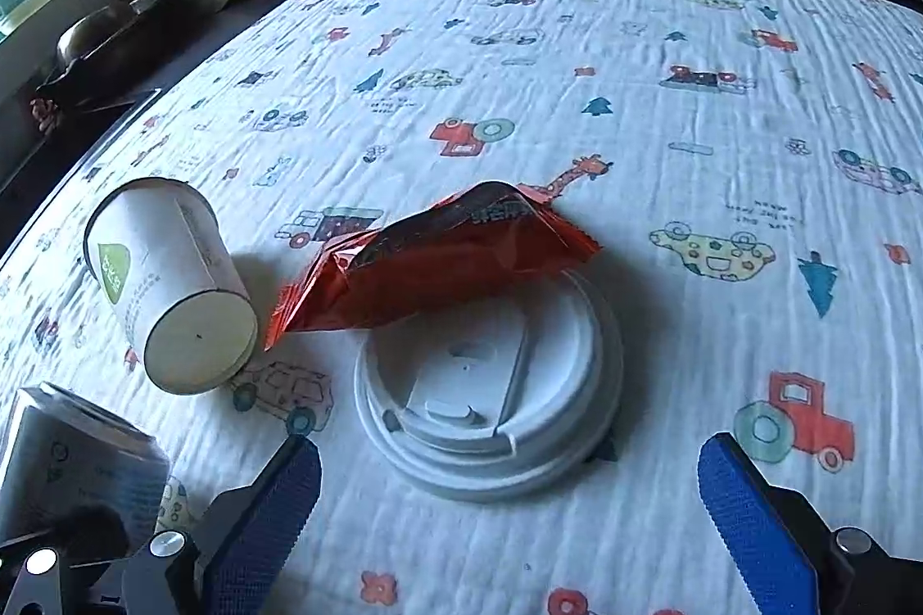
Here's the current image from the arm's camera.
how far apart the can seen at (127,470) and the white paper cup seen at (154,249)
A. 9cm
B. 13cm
A
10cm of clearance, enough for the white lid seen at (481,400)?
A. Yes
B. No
A
